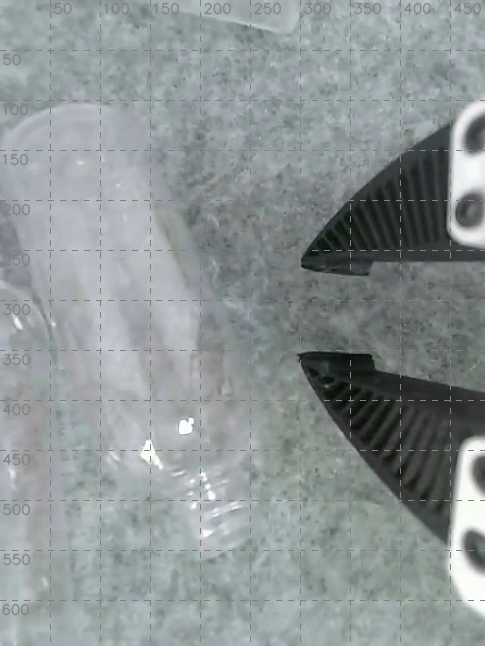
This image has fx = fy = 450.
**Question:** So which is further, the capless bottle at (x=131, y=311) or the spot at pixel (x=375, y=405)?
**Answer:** The capless bottle at (x=131, y=311)

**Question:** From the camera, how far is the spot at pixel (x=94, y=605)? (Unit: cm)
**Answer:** 12.7 centimetres

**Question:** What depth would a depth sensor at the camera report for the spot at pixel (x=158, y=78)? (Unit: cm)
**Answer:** 15.4 centimetres

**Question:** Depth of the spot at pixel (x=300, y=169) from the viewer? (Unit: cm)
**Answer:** 14.5 centimetres

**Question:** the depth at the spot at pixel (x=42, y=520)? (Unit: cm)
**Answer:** 13.2 centimetres

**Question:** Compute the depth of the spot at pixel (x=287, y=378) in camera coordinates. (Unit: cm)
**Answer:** 13.4 centimetres

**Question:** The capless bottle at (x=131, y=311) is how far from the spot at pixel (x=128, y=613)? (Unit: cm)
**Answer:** 8.5 centimetres

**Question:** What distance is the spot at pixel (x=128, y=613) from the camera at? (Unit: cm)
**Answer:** 12.6 centimetres

